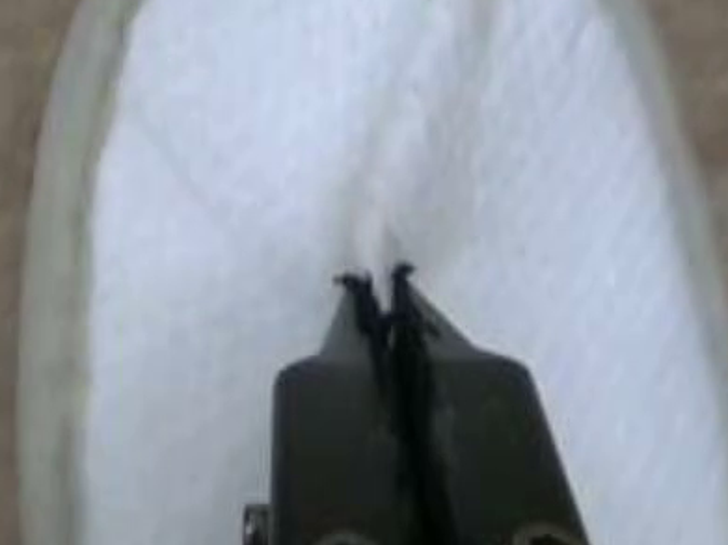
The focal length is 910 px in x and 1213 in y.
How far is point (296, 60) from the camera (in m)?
0.150
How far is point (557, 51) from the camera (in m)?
0.157
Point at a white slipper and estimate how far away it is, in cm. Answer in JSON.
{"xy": [360, 45], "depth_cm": 15.1}
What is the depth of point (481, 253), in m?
0.150
